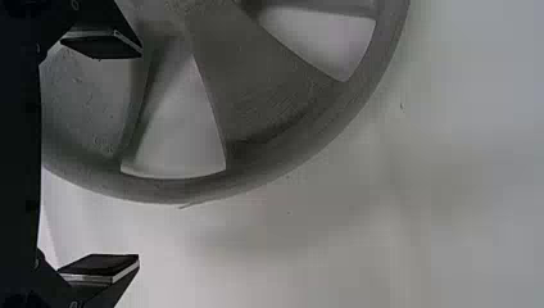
For this image, determine the depth of the wheel at (270, 96).
A. 6 cm
B. 19 cm
C. 3 cm
D. 11 cm
Answer: B
Quick one: the point at (273, 293) or the point at (162, 200), which is farther out from the camera?
A. the point at (162, 200)
B. the point at (273, 293)
Answer: B
distance camera the point at (60, 259)
A. 21 cm
B. 30 cm
C. 42 cm
D. 60 cm
Answer: A
I'm checking: the point at (202, 163) further than 10 cm from the camera?
A. No
B. Yes
Answer: B
Looking at this photo, what's the depth of the point at (447, 146)?
A. 19 cm
B. 9 cm
Answer: A
distance from camera to the point at (280, 123)?
A. 19 cm
B. 11 cm
C. 7 cm
Answer: A
The point at (430, 154) — depth?
A. 9 cm
B. 19 cm
Answer: B
